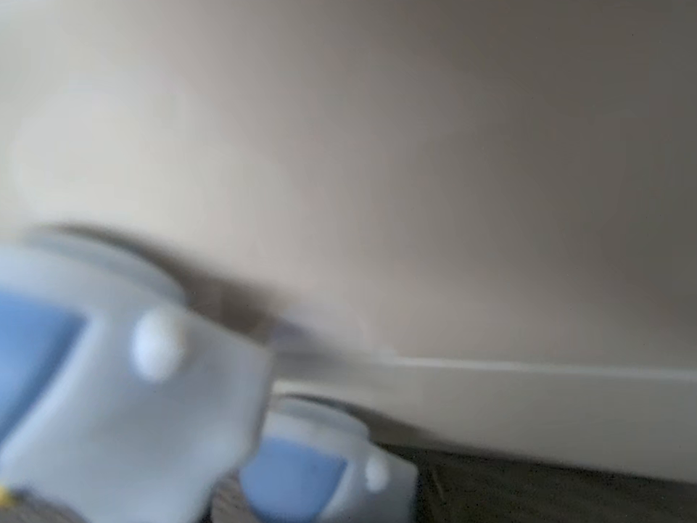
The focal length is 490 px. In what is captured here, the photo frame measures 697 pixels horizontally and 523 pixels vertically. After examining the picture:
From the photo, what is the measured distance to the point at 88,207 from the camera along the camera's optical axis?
53mm

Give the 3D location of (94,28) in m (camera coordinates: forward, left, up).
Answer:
(0.035, 0.020, 0.017)

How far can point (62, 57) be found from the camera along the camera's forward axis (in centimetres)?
3.8

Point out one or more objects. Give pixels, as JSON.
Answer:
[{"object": "bottom knob", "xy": [329, 487]}]

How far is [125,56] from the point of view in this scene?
0.121 feet

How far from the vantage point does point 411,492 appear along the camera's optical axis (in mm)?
98

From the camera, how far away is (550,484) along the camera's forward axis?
0.100 metres

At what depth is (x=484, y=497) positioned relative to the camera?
104mm

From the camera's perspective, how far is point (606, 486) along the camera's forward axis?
0.318 ft

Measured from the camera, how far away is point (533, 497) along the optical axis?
0.101 metres

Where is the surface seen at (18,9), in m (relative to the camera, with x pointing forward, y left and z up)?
(0.035, 0.026, 0.018)
